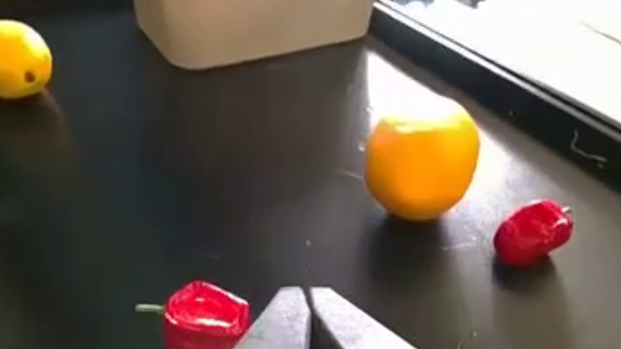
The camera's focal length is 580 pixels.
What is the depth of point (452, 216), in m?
0.311
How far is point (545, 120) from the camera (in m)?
0.376
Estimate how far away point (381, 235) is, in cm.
29.8
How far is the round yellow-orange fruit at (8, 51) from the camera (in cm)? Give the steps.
True span ≈ 5.2 cm
Opposite edges: (8, 20), (8, 98)
Apparent span = 98 - 20 = 78 px
Distance from the camera = focal length * true span / apparent span = 580 * 5.2 / 78 = 38.7 cm
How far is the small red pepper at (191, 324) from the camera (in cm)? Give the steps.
True span ≈ 3.3 cm
Opposite edges: (164, 343), (233, 295)
Apparent span = sqrt((233 - 164)^2 + (343 - 295)^2) = 84 px
Distance from the camera = focal length * true span / apparent span = 580 * 3.3 / 84 = 22.8 cm
